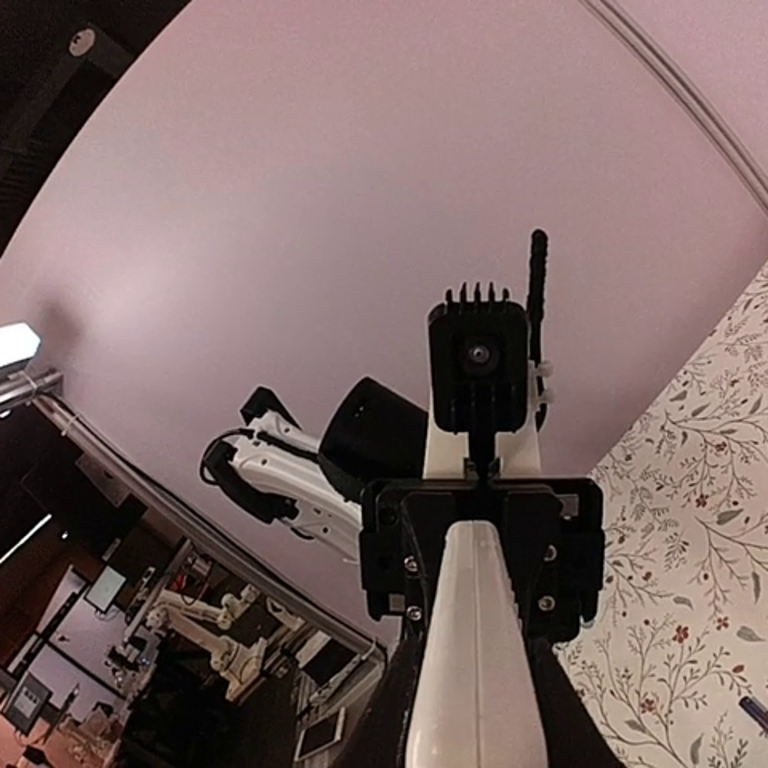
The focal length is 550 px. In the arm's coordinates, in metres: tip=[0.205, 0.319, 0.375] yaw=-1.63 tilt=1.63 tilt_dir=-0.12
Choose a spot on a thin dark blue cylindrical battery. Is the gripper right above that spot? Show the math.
Thin dark blue cylindrical battery: at (749, 704)
Spot straight below the gripper: right of the picture
Offset right in the picture ≈ -0.028 m
Offset up in the picture ≈ 0.166 m
Picture right, in the arm's axes = (cos(yaw), sin(yaw)) = (cos(-1.63), sin(-1.63)) = (-0.059, -0.998)
Picture up, in the arm's axes = (-sin(yaw), cos(yaw)) = (0.998, -0.059)
Move = offset right · picture right + offset up · picture up = -0.028 · (-0.059, -0.998) + 0.166 · (0.998, -0.059) = (0.167, 0.018) m
Target = tip + move = (0.205, 0.319) + (0.167, 0.018) = (0.372, 0.337) m
Length of the move = √(0.167² + 0.018²) = 0.168 m
Lined up (within 0.02 m)? 0.168 ≥ 0.02, so no
